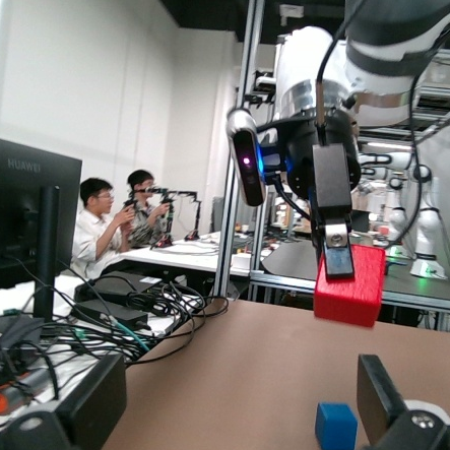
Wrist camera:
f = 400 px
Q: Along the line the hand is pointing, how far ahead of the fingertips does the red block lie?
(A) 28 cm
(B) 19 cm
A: (B)
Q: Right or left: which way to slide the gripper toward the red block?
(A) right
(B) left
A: (A)
